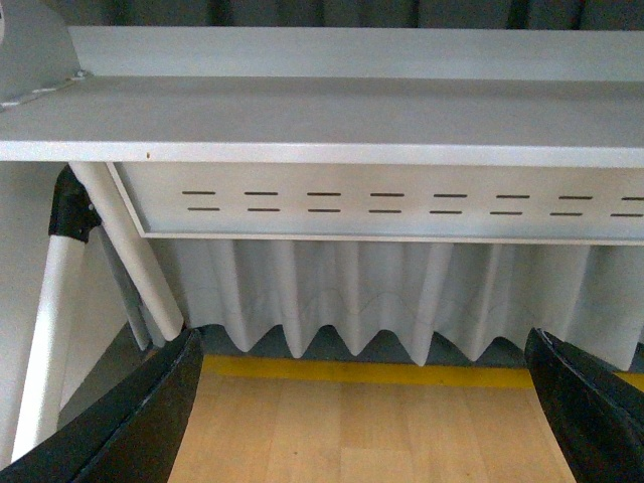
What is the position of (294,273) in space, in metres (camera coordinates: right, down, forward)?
(-0.047, 0.045, 0.695)

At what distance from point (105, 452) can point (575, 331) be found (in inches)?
33.27

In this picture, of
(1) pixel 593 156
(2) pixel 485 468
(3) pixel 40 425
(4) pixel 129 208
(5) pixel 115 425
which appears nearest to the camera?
(5) pixel 115 425

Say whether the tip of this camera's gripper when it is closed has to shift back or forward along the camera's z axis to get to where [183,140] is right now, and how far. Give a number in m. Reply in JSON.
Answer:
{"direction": "forward", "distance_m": 0.279}

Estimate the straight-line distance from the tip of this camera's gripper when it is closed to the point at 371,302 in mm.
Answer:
676

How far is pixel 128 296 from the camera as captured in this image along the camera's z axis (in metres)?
0.74

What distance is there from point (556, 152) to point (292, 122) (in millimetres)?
257

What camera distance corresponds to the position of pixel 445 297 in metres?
0.78

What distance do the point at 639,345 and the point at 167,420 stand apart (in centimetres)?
86.5

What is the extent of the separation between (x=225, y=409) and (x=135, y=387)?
2.394 feet

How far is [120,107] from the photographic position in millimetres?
464

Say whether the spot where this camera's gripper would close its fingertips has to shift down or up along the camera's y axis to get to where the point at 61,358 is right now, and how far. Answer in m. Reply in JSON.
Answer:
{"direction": "down", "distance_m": 0.113}

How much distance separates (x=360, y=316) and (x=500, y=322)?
0.28 meters

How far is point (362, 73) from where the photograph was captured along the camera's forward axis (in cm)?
49.8

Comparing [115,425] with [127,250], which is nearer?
[115,425]

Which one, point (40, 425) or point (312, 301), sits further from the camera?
point (312, 301)

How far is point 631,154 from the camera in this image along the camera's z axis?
0.37 meters

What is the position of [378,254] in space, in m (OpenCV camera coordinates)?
(0.100, 0.012, 0.703)

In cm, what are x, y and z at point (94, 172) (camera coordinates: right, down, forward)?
(-28.2, -9.3, 49.4)

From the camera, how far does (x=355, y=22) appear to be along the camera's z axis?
538 millimetres

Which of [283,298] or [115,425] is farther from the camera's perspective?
[283,298]

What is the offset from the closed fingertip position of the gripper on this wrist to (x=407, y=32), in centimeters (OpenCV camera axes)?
(9.3, -27.8, 37.5)

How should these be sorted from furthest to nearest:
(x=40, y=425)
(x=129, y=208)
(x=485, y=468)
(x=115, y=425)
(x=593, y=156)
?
(x=485, y=468)
(x=129, y=208)
(x=40, y=425)
(x=593, y=156)
(x=115, y=425)

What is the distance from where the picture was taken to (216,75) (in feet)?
1.67

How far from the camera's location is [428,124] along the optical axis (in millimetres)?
416

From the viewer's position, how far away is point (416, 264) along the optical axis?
2.311 ft

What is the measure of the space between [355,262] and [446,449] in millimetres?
350
